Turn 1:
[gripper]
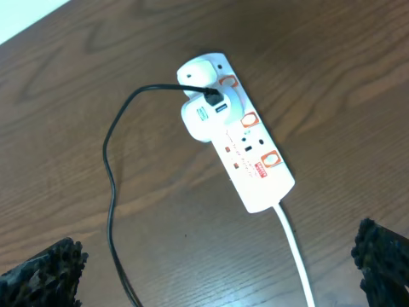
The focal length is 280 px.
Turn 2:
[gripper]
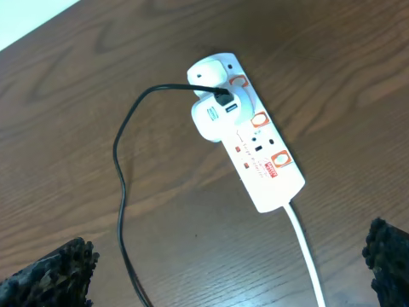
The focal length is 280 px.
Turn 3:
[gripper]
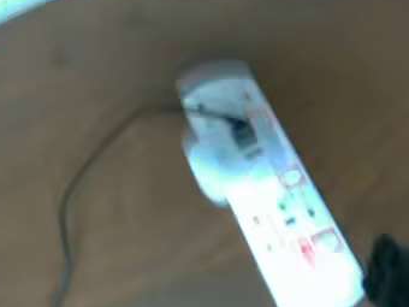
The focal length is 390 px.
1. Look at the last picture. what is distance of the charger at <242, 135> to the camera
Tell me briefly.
11.5 inches, roughly.
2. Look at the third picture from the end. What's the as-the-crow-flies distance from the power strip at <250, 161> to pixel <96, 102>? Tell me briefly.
Roughly 9.6 inches.
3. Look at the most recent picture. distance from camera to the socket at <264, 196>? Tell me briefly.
It's about 12.2 inches away.
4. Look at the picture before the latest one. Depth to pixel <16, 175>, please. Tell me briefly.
17.2 inches or so.
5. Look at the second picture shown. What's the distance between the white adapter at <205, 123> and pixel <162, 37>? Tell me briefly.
Around 6.8 inches.
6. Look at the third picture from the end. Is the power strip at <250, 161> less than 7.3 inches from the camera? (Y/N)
N.
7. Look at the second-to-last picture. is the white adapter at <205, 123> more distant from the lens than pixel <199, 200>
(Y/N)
N.
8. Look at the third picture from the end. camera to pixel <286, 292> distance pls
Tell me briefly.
Around 12.9 inches.
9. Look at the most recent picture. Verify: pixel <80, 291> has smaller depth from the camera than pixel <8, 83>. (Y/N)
Y.
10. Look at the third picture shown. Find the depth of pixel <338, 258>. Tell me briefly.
It's roughly 11.6 inches from the lens.
